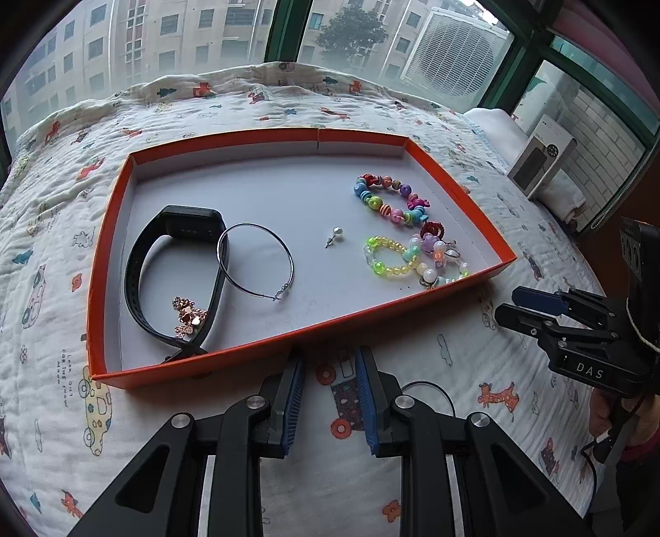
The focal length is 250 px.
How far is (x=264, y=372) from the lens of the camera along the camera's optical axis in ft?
0.400

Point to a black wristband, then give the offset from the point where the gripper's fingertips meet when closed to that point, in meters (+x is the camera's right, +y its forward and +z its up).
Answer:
(136, 264), offset (-0.119, -0.008, 0.048)

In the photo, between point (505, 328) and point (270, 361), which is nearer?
point (270, 361)

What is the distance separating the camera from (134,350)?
107 mm

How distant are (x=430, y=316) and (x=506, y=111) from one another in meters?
0.787

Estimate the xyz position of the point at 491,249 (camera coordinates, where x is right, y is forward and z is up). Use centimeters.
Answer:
(14.9, 19.9, 3.5)

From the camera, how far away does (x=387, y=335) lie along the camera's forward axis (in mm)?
150

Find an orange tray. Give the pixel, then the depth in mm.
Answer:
[268,343], 104 mm

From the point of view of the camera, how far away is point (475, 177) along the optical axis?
12.98 inches

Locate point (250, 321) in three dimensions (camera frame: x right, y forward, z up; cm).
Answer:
(-4.4, 13.4, -1.9)

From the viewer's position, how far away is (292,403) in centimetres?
8.4

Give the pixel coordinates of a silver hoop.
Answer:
(256, 260)

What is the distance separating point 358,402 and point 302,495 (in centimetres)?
5.9

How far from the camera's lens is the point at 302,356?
0.115 metres

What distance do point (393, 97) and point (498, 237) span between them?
429 millimetres

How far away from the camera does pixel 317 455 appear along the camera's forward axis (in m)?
0.106

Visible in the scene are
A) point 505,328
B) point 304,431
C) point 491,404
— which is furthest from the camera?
point 505,328

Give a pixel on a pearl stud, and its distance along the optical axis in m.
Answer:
(336, 234), 0.179 m

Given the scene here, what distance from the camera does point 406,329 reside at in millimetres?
156

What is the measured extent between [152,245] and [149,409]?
3.98 inches

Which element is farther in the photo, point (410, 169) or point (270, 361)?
point (410, 169)

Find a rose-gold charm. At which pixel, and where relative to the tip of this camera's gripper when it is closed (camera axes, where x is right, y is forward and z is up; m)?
(188, 316), offset (-0.079, -0.006, 0.018)
